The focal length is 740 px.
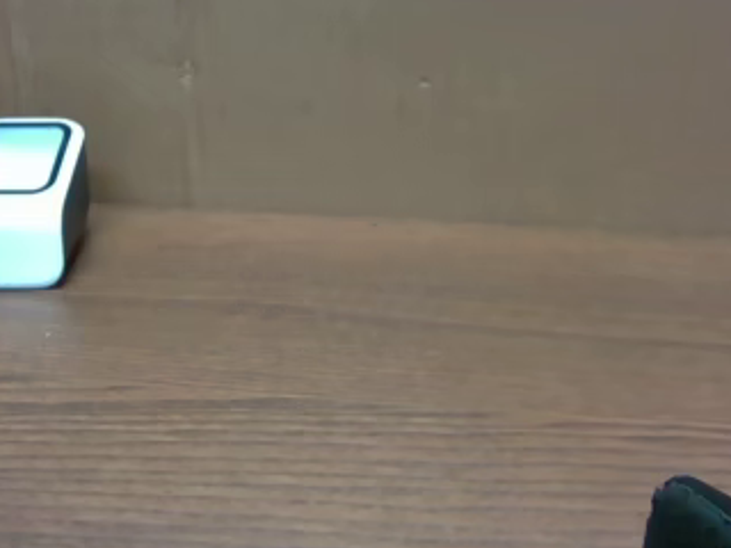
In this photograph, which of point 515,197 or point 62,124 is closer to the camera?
point 62,124

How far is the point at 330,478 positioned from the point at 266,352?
11.1 cm

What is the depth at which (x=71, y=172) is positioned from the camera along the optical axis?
50.4 cm

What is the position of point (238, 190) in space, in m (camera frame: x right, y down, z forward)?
(-0.109, -0.072, 0.627)

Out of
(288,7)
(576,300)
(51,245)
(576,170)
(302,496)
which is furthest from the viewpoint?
(576,170)

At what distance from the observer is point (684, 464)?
377 mm

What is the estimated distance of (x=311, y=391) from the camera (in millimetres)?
413

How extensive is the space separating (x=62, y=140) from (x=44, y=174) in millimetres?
40

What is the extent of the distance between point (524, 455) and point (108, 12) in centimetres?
45.1

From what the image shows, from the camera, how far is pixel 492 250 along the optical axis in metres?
0.577

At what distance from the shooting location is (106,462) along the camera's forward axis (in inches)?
13.98

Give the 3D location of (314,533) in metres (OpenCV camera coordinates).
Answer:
(-0.023, 0.112, 0.325)

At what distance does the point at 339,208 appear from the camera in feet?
2.059

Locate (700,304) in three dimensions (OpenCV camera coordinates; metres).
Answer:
(0.220, 0.020, 0.514)

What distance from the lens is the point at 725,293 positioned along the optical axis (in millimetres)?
531

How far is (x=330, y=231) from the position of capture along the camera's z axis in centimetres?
59.6

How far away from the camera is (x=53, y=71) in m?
0.590

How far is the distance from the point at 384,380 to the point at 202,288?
15.8cm

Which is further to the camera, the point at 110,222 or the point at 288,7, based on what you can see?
the point at 110,222

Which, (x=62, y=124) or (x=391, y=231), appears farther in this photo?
(x=391, y=231)

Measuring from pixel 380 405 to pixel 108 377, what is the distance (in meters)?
0.154

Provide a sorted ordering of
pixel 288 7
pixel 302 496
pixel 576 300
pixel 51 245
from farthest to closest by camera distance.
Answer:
pixel 288 7
pixel 576 300
pixel 51 245
pixel 302 496

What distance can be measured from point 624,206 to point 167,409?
0.400 metres
